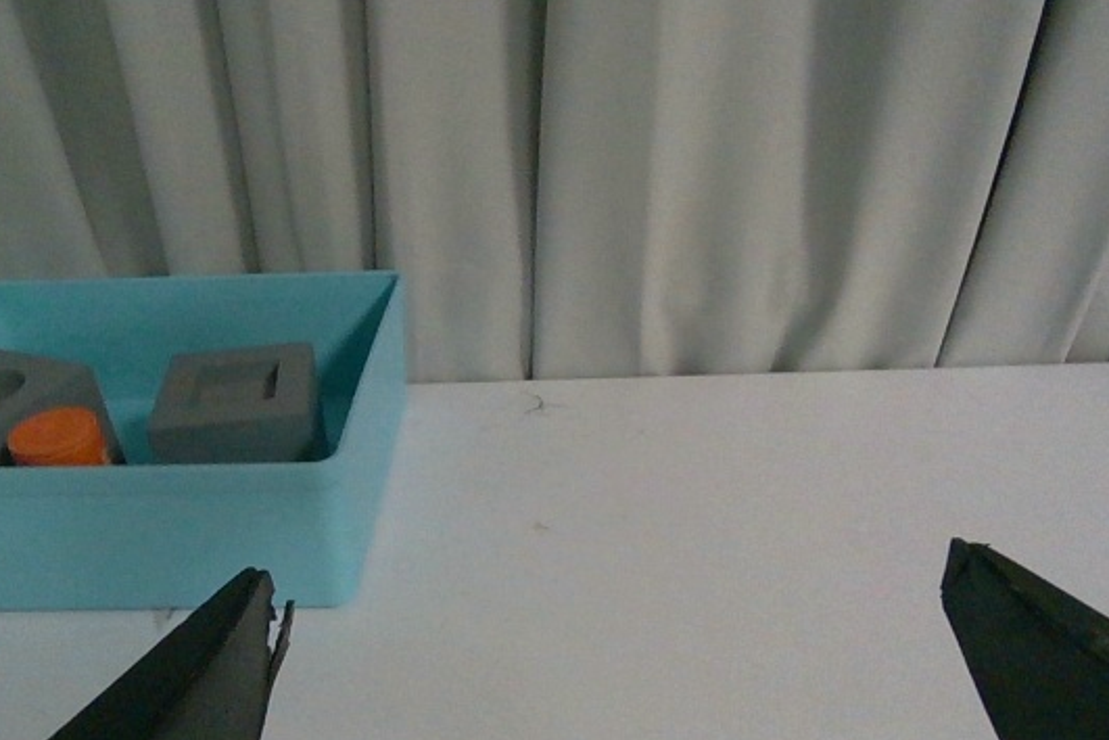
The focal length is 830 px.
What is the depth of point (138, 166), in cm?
57.9
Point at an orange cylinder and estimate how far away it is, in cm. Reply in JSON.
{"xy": [63, 435], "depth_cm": 46.1}
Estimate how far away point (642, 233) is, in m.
0.59
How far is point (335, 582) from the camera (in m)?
0.45
